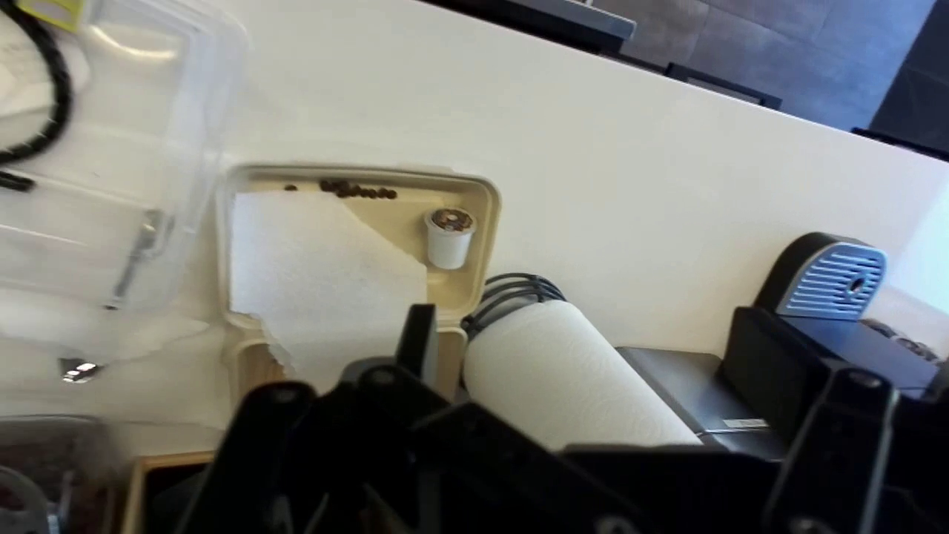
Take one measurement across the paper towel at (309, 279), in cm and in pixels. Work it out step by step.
Real size ≈ 13.5 cm
Edges: (267, 334), (358, 219)
Size in the image = √((358 − 267)² + (334 − 219)²) = 147 px
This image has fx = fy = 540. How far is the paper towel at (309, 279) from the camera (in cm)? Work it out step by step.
Distance from the camera = focal length × real size / size in the image = 540 × 13.5 / 147 = 49.6 cm
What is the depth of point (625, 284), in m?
0.69
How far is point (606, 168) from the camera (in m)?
0.59
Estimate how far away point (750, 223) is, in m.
0.71
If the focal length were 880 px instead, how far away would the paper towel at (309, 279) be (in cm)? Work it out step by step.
Distance from the camera = focal length × real size / size in the image = 880 × 13.5 / 147 = 80.8 cm
